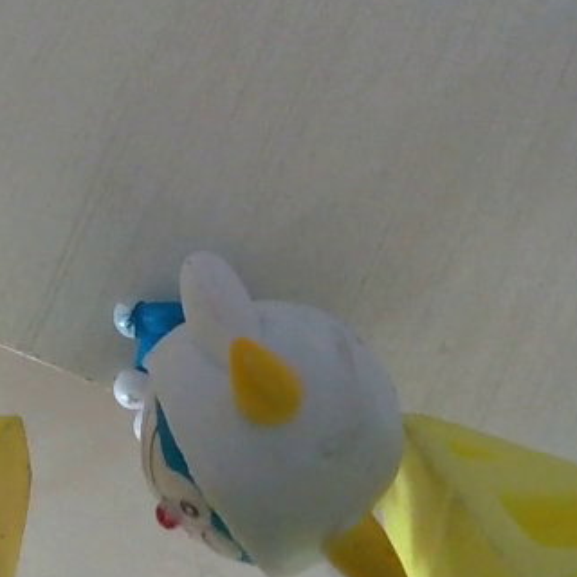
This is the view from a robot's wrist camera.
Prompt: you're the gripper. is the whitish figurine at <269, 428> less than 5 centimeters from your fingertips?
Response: Yes

